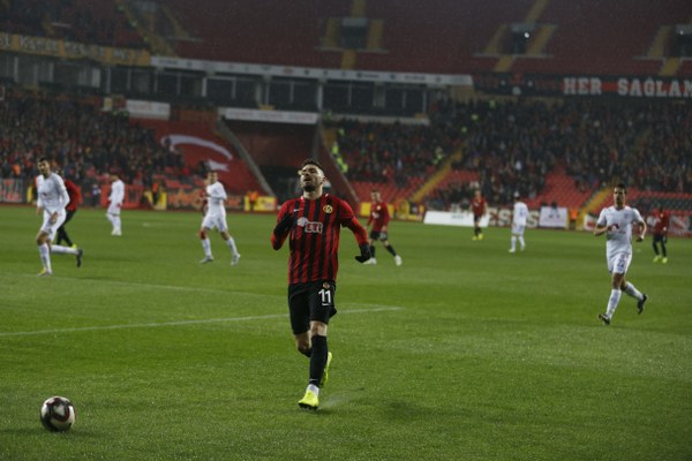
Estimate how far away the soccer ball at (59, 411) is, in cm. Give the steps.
Opposite edges: (57, 395), (57, 432)
Actual size ≈ 28.3 cm
Size in pixels = 432 - 395 = 37 px
Focal length ≈ 1070 px
Distance = focal length × actual size / size in pixels = 1070 × 28.3 / 37 = 818.4 cm
